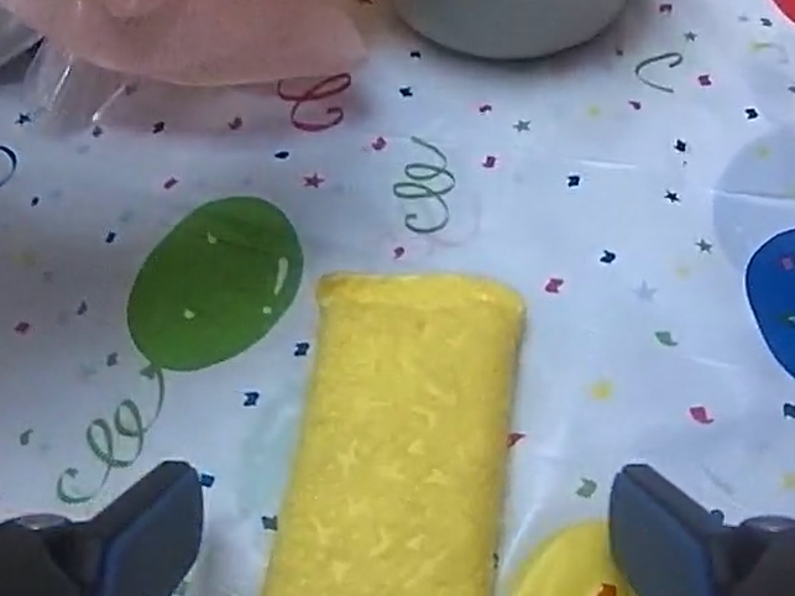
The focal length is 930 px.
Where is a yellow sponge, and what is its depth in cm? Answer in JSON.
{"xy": [377, 586], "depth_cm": 15.0}
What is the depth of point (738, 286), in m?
0.199
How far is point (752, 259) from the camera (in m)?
0.203
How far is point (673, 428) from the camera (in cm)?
18.0
